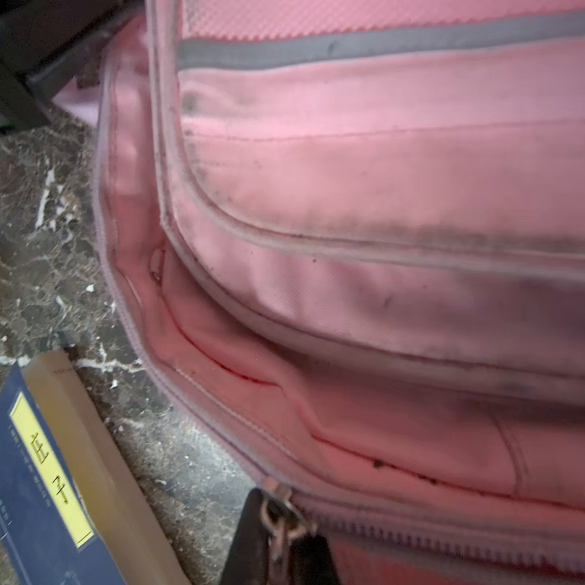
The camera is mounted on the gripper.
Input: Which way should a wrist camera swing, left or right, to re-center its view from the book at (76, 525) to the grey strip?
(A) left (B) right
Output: B
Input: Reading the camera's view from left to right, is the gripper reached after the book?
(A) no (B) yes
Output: B
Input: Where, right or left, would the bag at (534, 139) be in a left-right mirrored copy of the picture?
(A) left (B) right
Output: A
